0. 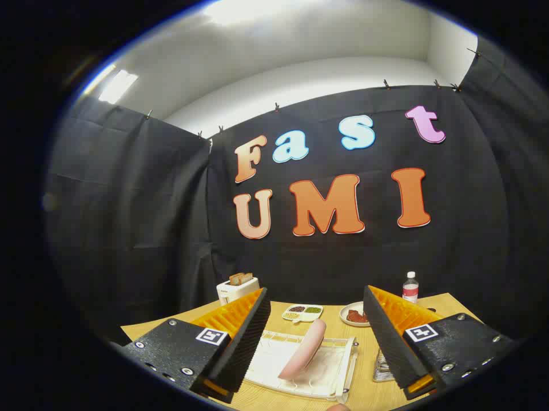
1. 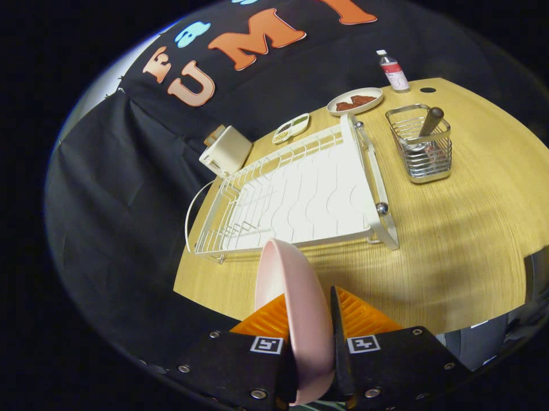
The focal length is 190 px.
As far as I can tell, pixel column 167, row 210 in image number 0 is ninety-nine centimetres from the camera.
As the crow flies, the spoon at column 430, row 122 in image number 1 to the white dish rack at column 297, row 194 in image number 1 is twenty-eight centimetres.
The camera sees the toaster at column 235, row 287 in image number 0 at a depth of sixty-six centimetres.
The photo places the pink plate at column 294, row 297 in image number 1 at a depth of nine centimetres.
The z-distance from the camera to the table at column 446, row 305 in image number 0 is thirty-seven centimetres.
